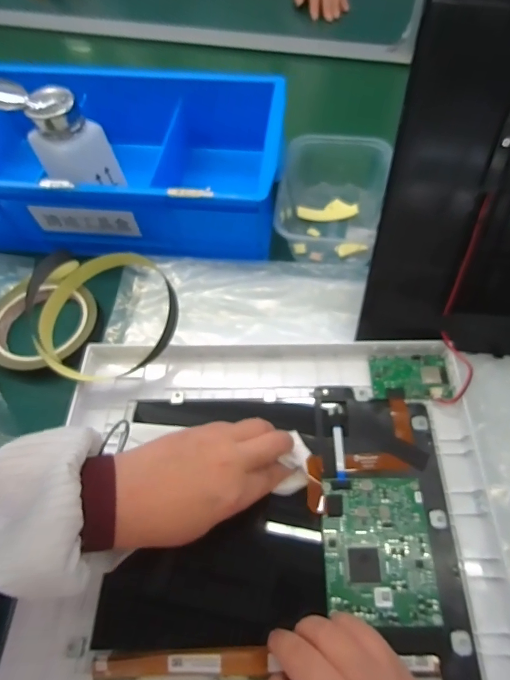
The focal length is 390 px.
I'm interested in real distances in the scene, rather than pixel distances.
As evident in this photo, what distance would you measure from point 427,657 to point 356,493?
0.100 m

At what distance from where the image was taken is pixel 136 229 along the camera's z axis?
40.3cm

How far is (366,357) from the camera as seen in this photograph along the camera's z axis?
0.334m

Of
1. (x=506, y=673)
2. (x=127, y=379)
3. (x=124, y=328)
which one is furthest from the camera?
(x=124, y=328)

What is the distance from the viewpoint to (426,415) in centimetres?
30.1

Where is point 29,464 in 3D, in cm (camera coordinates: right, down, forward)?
(-11.8, 6.7, 21.1)

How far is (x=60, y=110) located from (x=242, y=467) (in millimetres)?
329

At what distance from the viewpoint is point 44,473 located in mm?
204

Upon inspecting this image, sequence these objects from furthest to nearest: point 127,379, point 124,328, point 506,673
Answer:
point 124,328
point 127,379
point 506,673

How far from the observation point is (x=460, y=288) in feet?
0.966

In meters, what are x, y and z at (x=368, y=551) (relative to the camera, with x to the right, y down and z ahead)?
(0.076, 0.142, 0.247)

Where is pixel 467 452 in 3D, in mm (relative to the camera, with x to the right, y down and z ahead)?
(164, 87, 282)

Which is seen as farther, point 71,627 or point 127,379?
point 127,379

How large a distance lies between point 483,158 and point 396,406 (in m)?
0.183

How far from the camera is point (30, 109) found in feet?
1.131

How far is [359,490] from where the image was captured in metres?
0.268

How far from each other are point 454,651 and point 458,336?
0.733ft

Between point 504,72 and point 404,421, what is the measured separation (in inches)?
9.08

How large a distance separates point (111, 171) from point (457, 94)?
30.7 centimetres

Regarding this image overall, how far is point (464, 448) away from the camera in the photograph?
284 mm

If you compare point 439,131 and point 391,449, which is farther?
point 391,449

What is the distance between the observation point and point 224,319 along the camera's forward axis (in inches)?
14.58

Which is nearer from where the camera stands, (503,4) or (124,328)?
(503,4)
